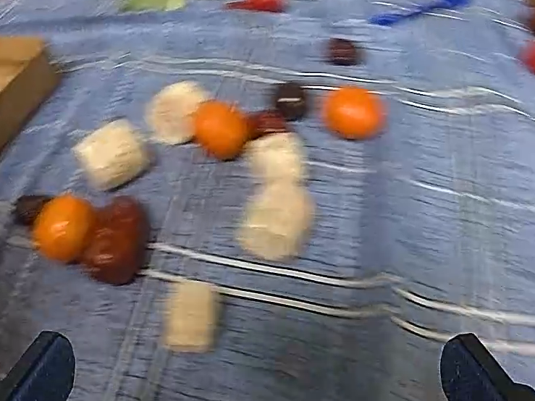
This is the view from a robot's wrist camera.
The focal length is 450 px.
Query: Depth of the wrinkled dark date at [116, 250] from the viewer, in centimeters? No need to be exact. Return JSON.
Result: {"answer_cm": 19}
